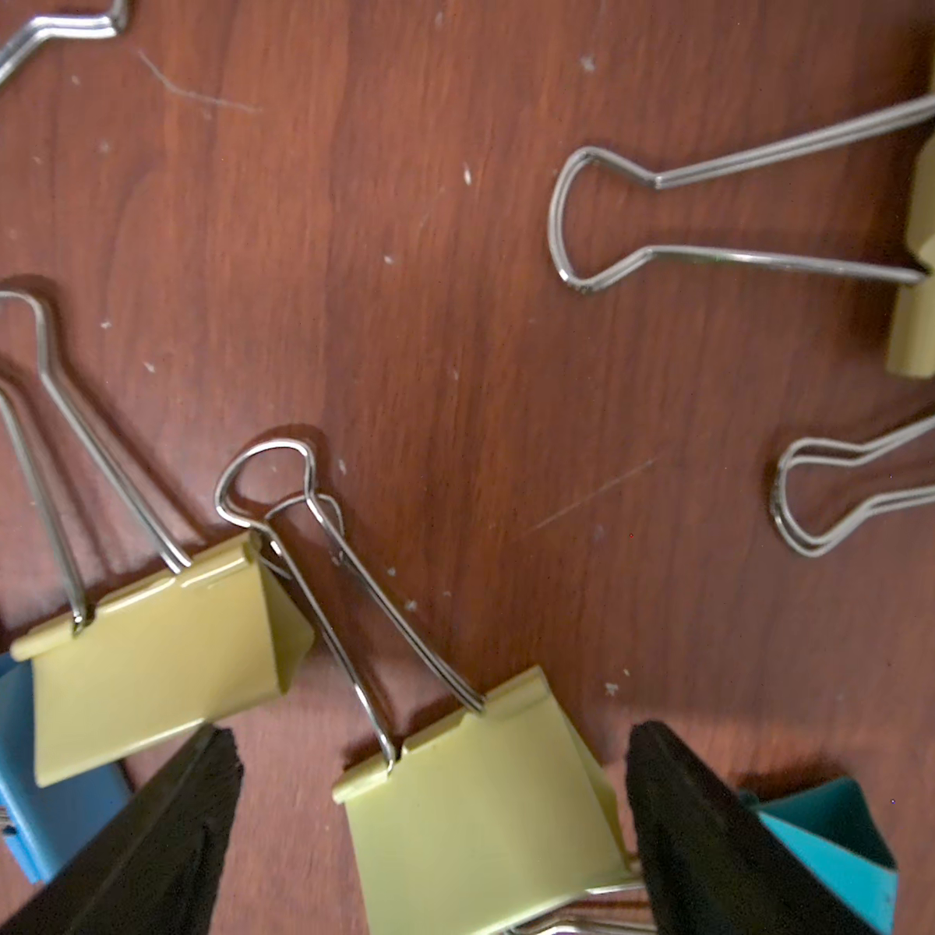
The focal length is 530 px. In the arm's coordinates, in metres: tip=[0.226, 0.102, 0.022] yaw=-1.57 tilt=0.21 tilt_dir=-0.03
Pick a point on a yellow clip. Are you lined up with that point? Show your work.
Yellow clip: pixel (481, 816)
Spot straight below the gripper: (439, 696)
Offset right in the picture ≈ 0.008 m
Offset up in the picture ≈ -0.014 m
Picture right, in the arm's axes = (cos(yaw), sin(yaw)) = (cos(-1.57), sin(-1.57)) = (0.001, -1.000)
Picture up, in the arm's axes = (-sin(yaw), cos(yaw)) = (1.000, 0.001)
Move = offset right × picture right + offset up × picture up = 0.008 × (0.001, -1.000) + (-0.014) × (1.000, 0.001) = (-0.014, -0.008) m
Goal = tip + move = (0.226, 0.102) + (-0.014, -0.008) = (0.212, 0.094) m
Distance to move = √((-0.014)² + (-0.008)²) = 0.016 m
Lined up (within 0.02 m)? 0.016 < 0.02, so yes
